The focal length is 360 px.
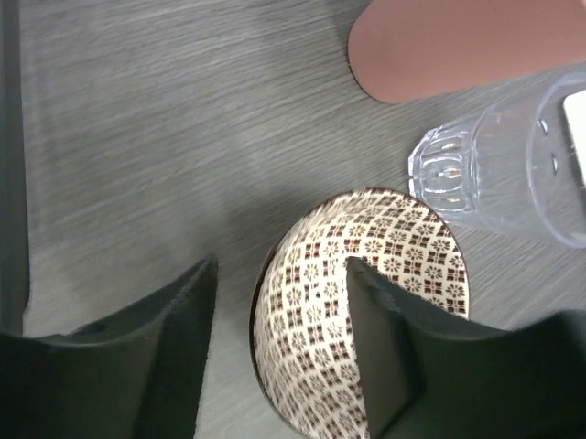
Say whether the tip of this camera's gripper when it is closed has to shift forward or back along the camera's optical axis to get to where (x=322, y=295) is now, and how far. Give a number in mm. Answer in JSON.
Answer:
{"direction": "forward", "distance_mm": 59}

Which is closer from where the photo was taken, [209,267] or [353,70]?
[209,267]

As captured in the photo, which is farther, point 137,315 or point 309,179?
point 309,179

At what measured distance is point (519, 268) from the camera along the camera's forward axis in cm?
28.5

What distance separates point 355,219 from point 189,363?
0.375 feet

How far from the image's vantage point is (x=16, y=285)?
15.7 centimetres

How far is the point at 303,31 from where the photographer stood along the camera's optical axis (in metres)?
0.206

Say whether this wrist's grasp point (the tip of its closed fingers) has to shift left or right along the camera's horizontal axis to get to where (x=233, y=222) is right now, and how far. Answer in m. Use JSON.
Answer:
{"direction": "left", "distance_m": 0.030}

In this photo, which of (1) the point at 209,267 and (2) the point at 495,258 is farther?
(2) the point at 495,258

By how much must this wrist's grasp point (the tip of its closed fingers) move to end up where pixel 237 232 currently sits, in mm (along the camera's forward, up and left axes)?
(46, 12, 27)

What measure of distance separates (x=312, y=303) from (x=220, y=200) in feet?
0.255

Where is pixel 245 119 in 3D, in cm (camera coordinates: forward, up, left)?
(19.5, 5.5, 2.6)

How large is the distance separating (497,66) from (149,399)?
0.549 feet

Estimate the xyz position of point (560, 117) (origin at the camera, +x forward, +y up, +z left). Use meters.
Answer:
(0.298, 0.087, -0.224)

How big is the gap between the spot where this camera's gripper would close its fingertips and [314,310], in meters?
0.068

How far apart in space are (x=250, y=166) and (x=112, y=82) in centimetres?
7.7

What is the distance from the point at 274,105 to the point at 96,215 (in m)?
0.108

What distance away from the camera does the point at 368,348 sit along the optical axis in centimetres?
11.0

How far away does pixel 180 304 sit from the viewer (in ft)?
0.311

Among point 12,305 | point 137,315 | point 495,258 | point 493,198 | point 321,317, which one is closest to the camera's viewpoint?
point 137,315

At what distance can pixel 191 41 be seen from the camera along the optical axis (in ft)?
0.599

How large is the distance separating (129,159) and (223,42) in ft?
0.259

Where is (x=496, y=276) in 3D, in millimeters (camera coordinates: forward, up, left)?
(275, -43, -156)

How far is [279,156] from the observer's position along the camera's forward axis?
203 millimetres

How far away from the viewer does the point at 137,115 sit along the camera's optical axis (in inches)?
6.86

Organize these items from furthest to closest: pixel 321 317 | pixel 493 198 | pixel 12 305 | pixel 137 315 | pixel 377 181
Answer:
pixel 377 181, pixel 321 317, pixel 493 198, pixel 12 305, pixel 137 315

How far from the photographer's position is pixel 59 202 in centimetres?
16.3
